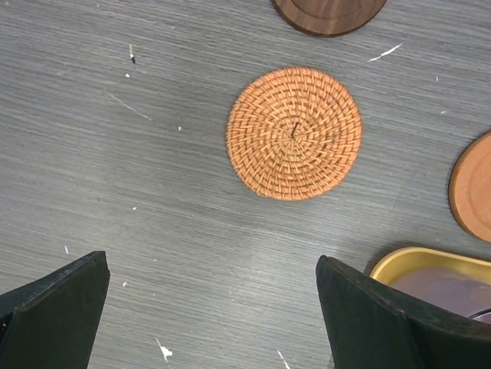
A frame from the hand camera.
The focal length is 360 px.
fingertips → the wicker coaster at [294, 123]: 15.7 cm.
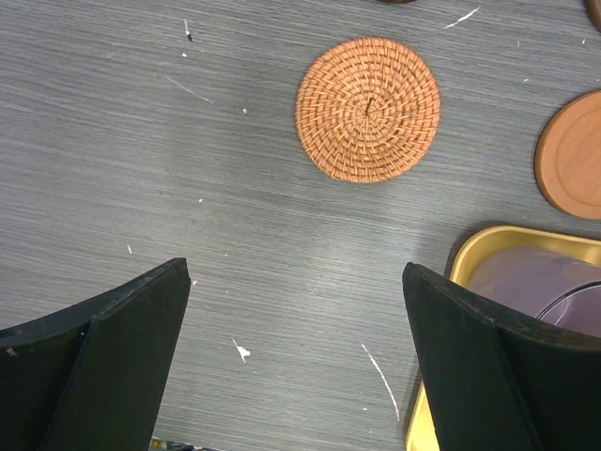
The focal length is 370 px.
fingertips → the yellow rectangular tray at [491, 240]: 18.1 cm.
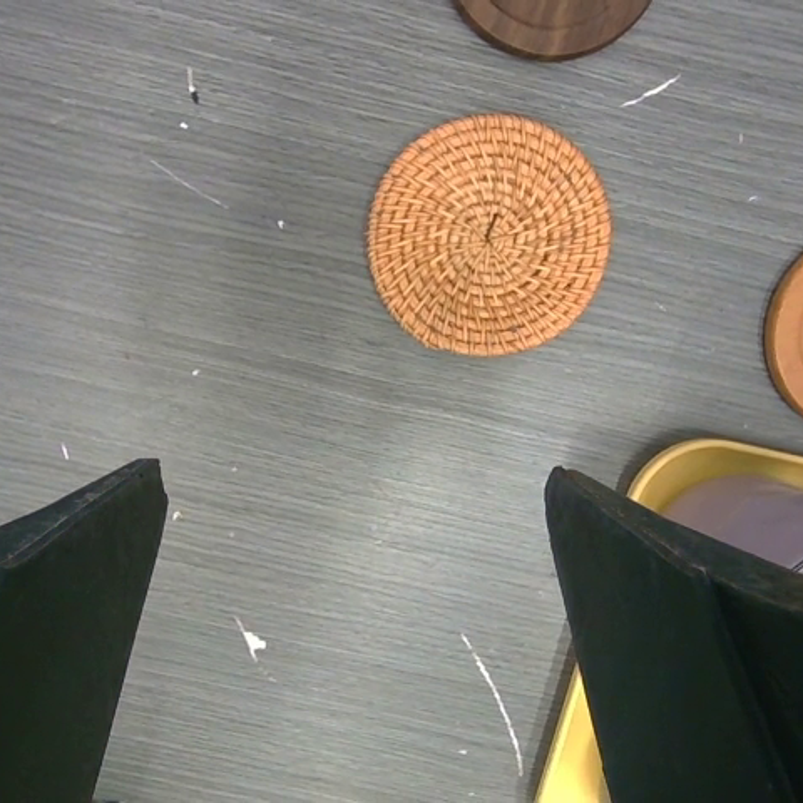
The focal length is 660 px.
fingertips → the wicker coaster at [491, 225]: 15.8 cm.
